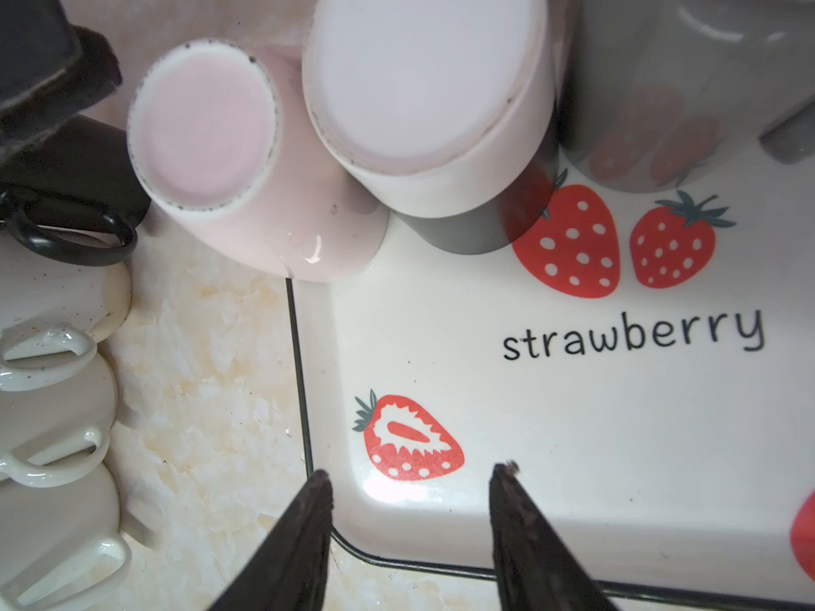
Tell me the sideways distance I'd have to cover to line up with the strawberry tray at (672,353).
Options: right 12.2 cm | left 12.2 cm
right 12.2 cm
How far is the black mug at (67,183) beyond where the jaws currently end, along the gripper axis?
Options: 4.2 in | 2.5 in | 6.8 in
6.8 in
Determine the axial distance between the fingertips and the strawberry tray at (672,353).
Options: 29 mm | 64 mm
64 mm
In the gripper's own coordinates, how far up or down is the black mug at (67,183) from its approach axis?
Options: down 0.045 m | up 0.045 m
up 0.045 m
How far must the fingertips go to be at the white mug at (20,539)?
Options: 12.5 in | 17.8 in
12.5 in
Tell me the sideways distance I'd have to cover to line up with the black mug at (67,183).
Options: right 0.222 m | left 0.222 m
left 0.222 m
